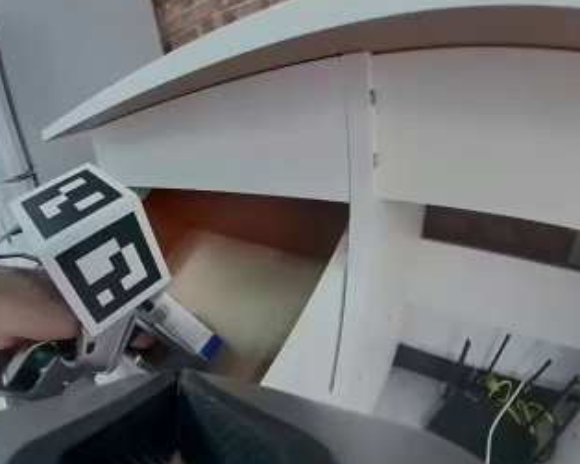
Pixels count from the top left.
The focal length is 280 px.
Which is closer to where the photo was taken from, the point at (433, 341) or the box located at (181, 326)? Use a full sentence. Weighing the point at (433, 341) against the box located at (181, 326) for camera distance, the nearer is the box located at (181, 326).
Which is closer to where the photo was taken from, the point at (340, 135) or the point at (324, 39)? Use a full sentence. Weighing the point at (340, 135) against the point at (324, 39) for camera distance, the nearer is the point at (324, 39).
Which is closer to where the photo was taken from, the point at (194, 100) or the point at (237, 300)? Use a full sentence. Weighing the point at (194, 100) against the point at (237, 300) for camera distance, the nearer is the point at (194, 100).
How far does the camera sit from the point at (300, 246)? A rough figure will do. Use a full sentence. The point at (300, 246) appears at a camera distance of 336 mm.
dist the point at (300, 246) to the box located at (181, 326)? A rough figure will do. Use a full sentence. The direct distance between the point at (300, 246) and the box located at (181, 326) works out to 161 mm.
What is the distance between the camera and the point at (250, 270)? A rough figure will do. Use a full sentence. Measured from the camera, the point at (250, 270) is 343 mm away.
